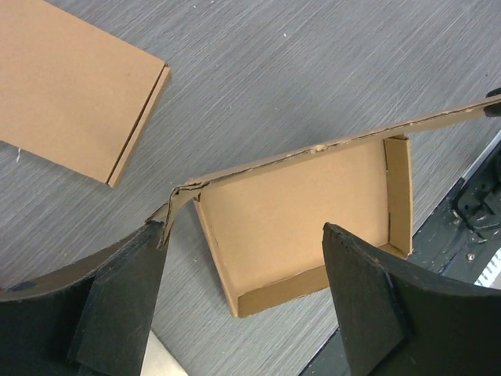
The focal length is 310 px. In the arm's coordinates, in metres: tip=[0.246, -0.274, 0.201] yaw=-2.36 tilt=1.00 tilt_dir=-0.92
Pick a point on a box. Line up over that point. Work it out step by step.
Box: at (81, 90)
Going straight down, the gripper lands at: (214, 225)
Gap right in the picture ≈ -0.124 m
Gap up in the picture ≈ 0.122 m
Picture right, in the arm's axes = (cos(yaw), sin(yaw)) = (cos(-2.36), sin(-2.36)) = (-0.710, -0.704)
Picture up, in the arm's axes = (-sin(yaw), cos(yaw)) = (0.704, -0.710)
Move = gap right × picture right + gap up × picture up = -0.124 × (-0.710, -0.704) + 0.122 × (0.704, -0.710) = (0.174, 0.001) m
Target = tip + move = (0.246, -0.274) + (0.174, 0.001) = (0.420, -0.273) m
Length of the move = √(0.174² + 0.001²) = 0.174 m
Lined up before the move (within 0.02 m)? 0.174 ≥ 0.02, so no
